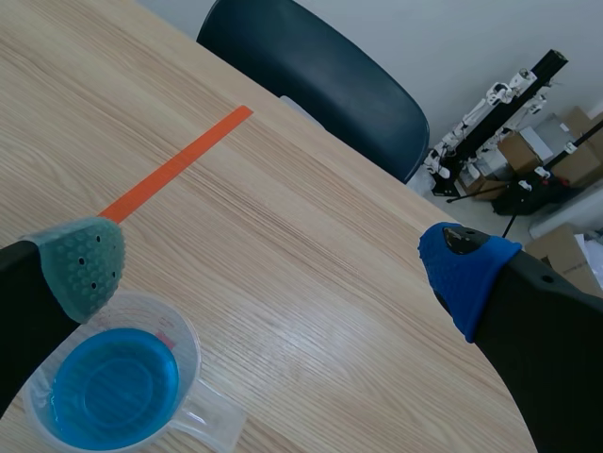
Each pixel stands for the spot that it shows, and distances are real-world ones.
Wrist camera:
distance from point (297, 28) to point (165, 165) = 13.5 inches
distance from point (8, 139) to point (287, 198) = 11.3 inches
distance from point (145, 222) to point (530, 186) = 67.4 inches
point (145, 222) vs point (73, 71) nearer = point (145, 222)
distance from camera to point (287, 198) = 17.9 inches
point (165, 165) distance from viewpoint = 16.0 inches
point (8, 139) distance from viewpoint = 13.8 inches
